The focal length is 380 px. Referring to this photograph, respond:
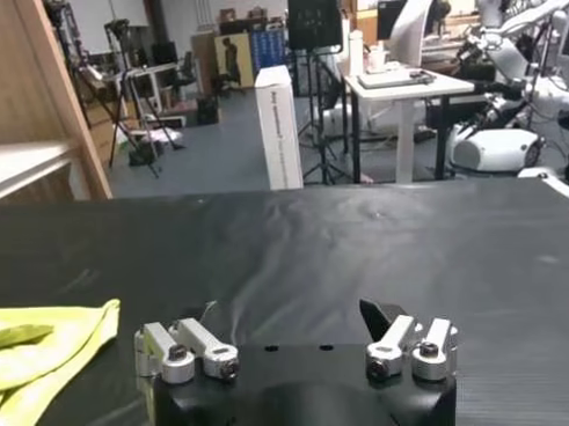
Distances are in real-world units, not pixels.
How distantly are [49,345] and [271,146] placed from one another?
99.4 centimetres

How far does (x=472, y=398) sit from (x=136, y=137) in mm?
4418

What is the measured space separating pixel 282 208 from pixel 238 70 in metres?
5.962

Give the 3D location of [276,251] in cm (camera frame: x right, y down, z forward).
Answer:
(-1.0, 4.8, 47.3)

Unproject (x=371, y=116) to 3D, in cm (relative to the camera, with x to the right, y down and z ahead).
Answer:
(78.6, -87.5, 349.6)

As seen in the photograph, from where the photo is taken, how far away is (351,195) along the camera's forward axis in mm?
595

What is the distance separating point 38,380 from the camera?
31.7 cm

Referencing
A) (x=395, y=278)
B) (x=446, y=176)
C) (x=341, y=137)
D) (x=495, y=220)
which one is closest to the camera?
(x=395, y=278)

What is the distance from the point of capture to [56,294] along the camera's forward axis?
1.429ft

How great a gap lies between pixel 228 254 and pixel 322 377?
348mm

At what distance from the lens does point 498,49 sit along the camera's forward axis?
90.95 inches

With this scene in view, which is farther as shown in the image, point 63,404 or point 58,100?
point 58,100

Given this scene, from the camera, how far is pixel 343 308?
368mm

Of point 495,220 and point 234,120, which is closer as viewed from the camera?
point 495,220

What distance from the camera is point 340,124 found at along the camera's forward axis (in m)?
3.728

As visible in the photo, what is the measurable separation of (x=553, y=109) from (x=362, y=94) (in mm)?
664

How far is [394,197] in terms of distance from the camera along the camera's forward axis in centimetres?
57.0

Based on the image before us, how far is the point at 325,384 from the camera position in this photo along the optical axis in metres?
0.138

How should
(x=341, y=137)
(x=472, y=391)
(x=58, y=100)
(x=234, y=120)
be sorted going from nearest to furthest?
(x=472, y=391) < (x=58, y=100) < (x=341, y=137) < (x=234, y=120)

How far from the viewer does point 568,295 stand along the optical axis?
1.150 ft

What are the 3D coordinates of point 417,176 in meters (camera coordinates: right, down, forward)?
(0.934, -0.255, 2.709)

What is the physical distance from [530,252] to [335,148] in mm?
3111

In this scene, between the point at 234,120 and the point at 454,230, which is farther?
the point at 234,120
